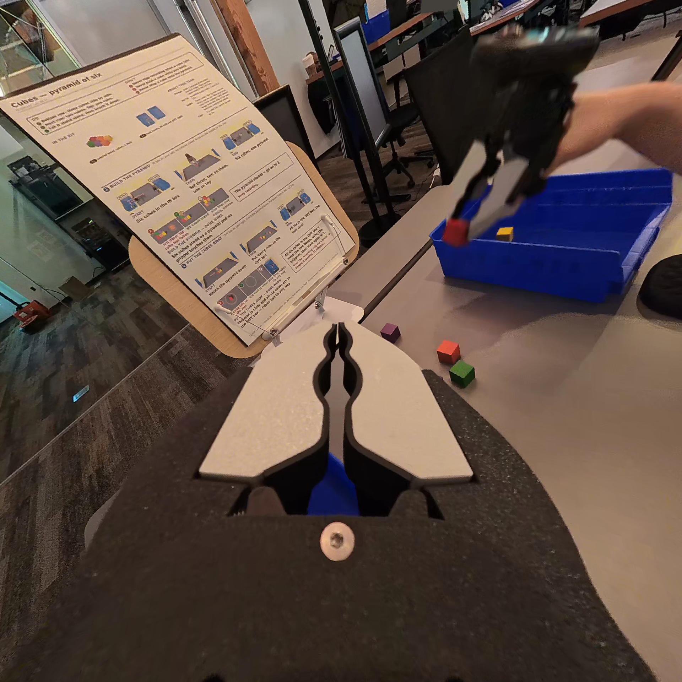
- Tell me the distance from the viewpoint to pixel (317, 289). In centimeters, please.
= 50.9
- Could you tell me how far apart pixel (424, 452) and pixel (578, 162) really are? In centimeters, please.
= 104.0
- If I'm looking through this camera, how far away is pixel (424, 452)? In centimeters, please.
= 6.9
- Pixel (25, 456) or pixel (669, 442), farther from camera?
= pixel (25, 456)
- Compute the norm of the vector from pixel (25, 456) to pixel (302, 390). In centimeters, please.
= 341.5
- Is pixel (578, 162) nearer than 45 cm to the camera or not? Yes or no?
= No.
